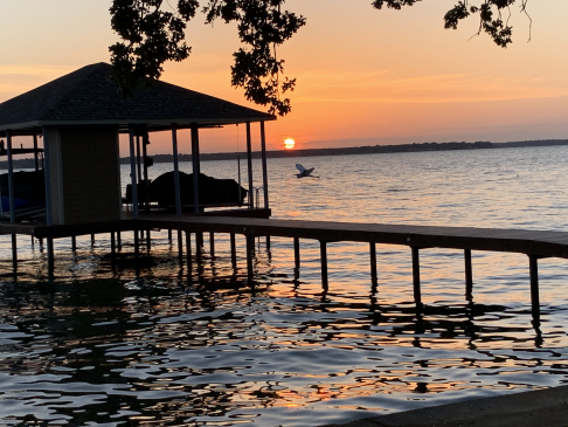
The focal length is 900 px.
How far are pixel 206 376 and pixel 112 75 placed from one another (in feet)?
16.6

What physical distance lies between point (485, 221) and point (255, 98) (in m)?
29.2

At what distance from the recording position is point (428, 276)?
22.9 metres

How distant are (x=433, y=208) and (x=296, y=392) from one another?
43.2 meters

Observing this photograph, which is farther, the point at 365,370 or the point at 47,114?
the point at 47,114

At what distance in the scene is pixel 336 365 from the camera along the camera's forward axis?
40.5 ft

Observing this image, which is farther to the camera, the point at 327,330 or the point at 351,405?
the point at 327,330

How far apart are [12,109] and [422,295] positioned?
45.9 ft

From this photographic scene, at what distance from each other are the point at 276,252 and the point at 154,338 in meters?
15.4

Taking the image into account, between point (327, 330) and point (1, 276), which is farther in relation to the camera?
point (1, 276)

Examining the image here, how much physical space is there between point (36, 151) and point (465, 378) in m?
18.5

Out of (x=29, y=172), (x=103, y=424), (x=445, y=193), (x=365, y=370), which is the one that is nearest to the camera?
(x=103, y=424)

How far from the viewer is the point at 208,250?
104 feet

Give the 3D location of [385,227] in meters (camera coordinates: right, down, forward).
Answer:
(2.18, 0.30, 19.39)

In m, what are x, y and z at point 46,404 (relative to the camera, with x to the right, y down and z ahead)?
(-2.86, 2.30, 10.76)

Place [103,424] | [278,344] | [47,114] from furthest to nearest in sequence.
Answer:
[47,114], [278,344], [103,424]

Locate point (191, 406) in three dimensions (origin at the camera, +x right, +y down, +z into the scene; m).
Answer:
(-1.07, 2.22, 10.35)

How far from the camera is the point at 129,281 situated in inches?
910

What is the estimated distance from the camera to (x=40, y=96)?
86.2 feet

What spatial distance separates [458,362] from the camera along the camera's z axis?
1245 cm

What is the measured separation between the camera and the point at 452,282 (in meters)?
21.5

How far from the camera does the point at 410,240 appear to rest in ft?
58.0

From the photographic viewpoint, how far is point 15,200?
26021 mm
